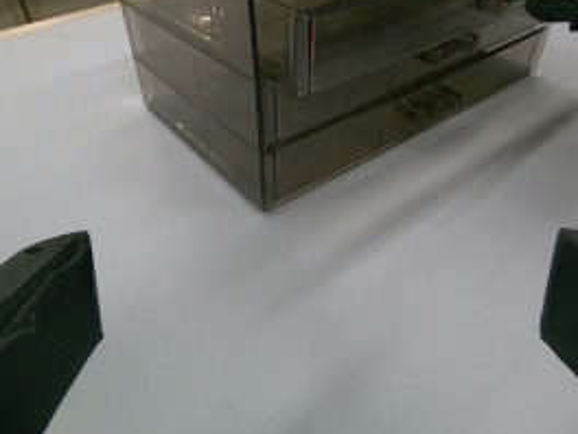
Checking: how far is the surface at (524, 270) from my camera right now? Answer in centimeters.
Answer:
20.9 cm
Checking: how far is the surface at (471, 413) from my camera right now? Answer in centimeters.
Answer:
16.3 cm
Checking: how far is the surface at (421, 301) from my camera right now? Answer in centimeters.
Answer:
19.6 cm
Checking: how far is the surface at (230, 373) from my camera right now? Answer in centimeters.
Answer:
17.2 cm
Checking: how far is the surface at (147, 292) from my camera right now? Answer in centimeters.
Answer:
19.8 cm
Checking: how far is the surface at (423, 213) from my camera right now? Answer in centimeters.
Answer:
23.4 cm
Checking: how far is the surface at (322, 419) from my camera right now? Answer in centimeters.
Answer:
16.1 cm
